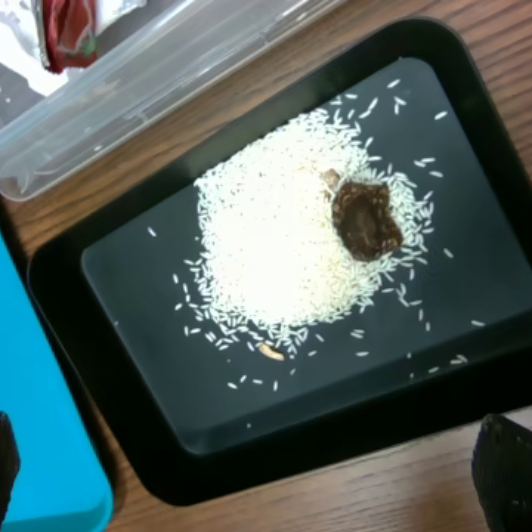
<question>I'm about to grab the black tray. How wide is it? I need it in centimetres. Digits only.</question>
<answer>27.7</answer>
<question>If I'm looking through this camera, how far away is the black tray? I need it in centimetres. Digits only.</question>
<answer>33.2</answer>
